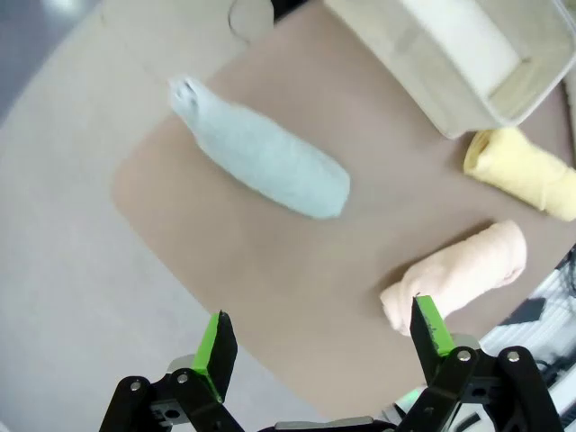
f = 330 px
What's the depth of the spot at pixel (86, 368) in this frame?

approximately 150.0 centimeters

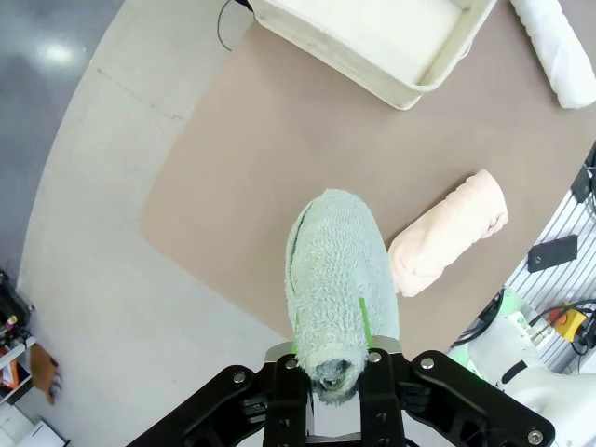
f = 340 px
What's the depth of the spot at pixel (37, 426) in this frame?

approximately 203.0 centimeters

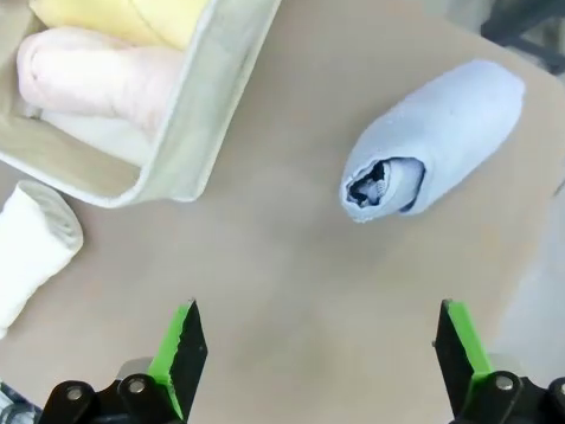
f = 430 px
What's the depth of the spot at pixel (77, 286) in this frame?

approximately 43.0 centimeters

